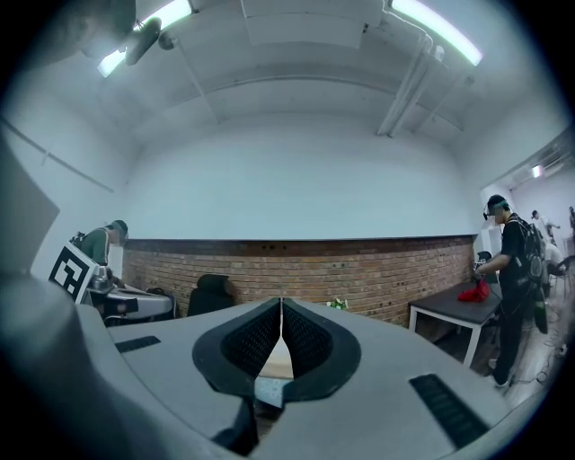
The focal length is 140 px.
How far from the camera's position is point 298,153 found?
51.49 inches

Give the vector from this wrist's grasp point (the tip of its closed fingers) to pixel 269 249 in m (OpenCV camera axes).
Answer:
(-0.142, 0.124, 1.135)

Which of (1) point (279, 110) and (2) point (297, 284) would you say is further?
(1) point (279, 110)

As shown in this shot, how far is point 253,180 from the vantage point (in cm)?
124.8

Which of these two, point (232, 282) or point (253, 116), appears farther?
point (253, 116)

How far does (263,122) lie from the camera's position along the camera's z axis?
1441 millimetres

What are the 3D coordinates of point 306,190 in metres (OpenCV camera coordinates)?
(0.189, -0.367, 1.205)

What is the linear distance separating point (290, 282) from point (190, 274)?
1.043 metres

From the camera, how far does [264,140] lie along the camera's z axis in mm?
1365

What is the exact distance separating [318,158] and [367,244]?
99.5cm

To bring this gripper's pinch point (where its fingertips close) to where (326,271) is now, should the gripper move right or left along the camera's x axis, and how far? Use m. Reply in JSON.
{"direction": "right", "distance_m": 0.372}

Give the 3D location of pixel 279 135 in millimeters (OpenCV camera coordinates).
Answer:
(-72, -1095, 1379)

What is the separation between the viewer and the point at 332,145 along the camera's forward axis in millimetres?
1329

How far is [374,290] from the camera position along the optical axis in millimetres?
1101

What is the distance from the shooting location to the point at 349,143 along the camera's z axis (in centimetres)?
133.4

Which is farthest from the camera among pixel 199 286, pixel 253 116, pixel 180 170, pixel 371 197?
pixel 253 116

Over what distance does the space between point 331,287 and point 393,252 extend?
75.5 centimetres

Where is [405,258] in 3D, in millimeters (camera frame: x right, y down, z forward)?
(1265, 298, 1151)

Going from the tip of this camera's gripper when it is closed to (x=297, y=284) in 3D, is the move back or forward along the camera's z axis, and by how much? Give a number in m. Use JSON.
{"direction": "forward", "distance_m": 1.052}

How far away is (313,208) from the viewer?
1161mm

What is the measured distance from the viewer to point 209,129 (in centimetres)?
146.6

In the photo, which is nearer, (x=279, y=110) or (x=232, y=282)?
(x=232, y=282)

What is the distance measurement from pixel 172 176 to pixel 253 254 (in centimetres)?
143.0

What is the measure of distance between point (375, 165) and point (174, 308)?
2.630m

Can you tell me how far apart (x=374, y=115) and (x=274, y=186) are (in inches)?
74.18

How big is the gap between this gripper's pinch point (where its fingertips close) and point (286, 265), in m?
1.127

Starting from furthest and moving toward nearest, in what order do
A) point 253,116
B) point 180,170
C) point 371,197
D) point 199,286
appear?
point 253,116
point 180,170
point 371,197
point 199,286
